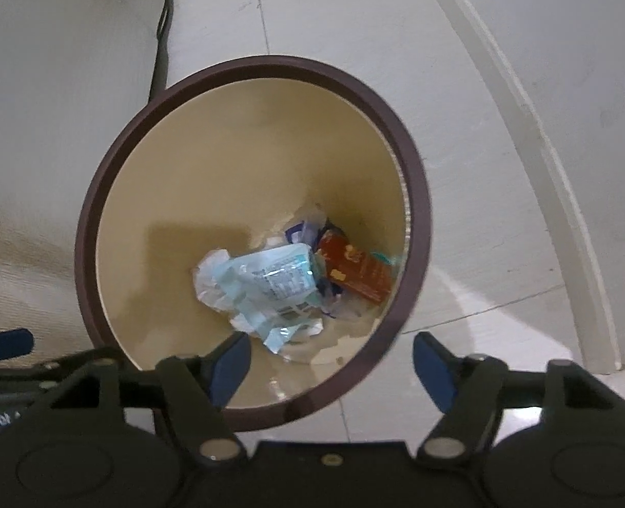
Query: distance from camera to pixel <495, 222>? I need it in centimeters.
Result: Maybe 42.7 cm.
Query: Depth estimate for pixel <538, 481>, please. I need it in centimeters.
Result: About 4.2 cm from the camera.
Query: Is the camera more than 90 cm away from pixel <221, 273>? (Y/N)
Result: N
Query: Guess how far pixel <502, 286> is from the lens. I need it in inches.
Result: Maybe 16.1 in.
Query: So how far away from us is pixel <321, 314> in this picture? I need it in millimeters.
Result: 395 mm from the camera.
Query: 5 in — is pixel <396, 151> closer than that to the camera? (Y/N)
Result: N
